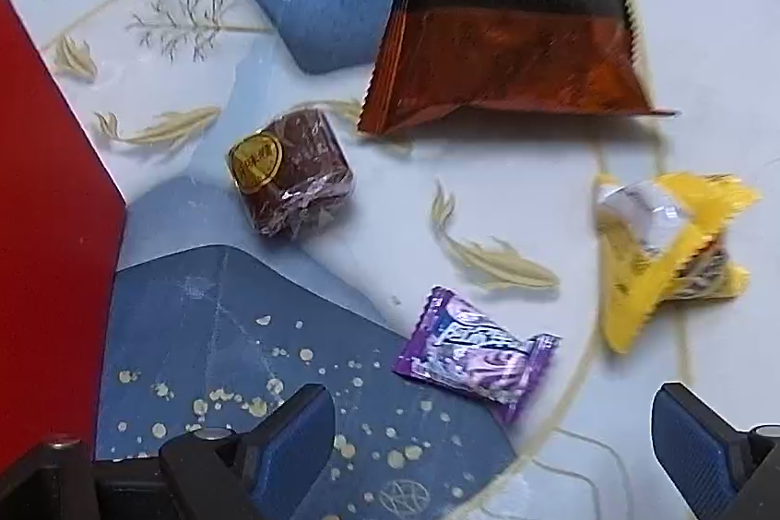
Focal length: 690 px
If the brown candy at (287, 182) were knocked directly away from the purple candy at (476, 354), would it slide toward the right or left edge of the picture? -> left
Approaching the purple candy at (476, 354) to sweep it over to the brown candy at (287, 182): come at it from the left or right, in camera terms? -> right
